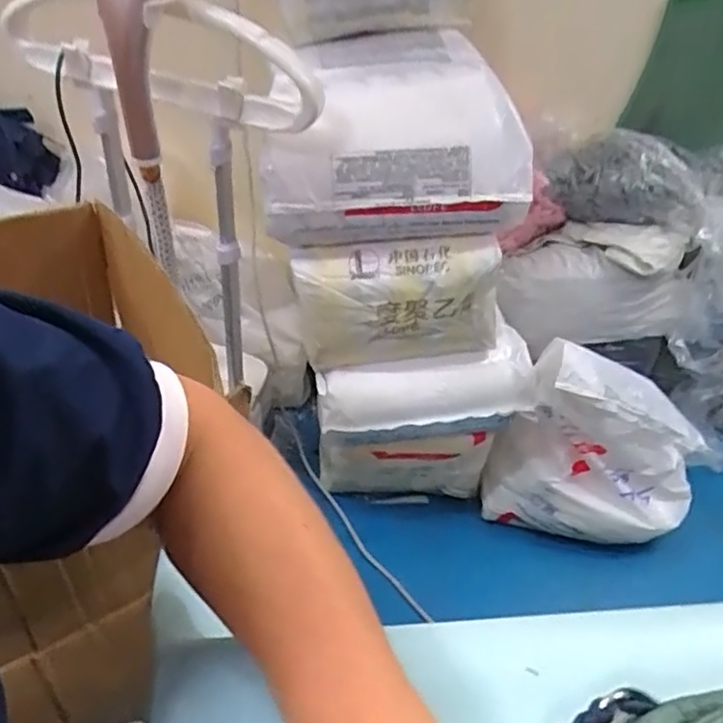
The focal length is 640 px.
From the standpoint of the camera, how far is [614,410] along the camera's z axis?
1.090 m

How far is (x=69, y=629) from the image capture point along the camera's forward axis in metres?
0.559

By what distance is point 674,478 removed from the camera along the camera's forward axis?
120.3 centimetres

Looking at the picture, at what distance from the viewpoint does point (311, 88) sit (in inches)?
29.20

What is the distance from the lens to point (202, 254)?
129.2cm

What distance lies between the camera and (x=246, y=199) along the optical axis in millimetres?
1203

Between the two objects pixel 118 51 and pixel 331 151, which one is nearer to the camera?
pixel 118 51

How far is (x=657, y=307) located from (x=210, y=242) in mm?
878

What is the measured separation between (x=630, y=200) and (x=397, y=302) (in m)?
0.499

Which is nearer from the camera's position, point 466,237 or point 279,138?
point 279,138

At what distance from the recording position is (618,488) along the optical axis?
1193 mm

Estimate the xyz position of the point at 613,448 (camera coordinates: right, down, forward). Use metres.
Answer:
(0.463, 0.160, 1.184)

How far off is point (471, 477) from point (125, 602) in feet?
2.665

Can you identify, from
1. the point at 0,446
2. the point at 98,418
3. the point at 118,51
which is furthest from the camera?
the point at 118,51

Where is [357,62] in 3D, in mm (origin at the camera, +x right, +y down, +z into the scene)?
(-6, -423, 910)

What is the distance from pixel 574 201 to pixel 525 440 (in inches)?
17.67

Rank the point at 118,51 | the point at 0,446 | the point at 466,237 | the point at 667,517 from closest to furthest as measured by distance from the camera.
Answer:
1. the point at 0,446
2. the point at 118,51
3. the point at 466,237
4. the point at 667,517

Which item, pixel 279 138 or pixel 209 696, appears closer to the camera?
pixel 209 696

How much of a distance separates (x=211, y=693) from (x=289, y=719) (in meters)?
0.074

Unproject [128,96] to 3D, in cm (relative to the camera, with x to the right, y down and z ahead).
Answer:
(-27.2, -30.9, 75.1)

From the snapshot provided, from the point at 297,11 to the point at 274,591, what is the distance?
2.896 ft

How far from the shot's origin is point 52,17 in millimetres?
762

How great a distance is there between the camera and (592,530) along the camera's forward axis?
123.1 centimetres
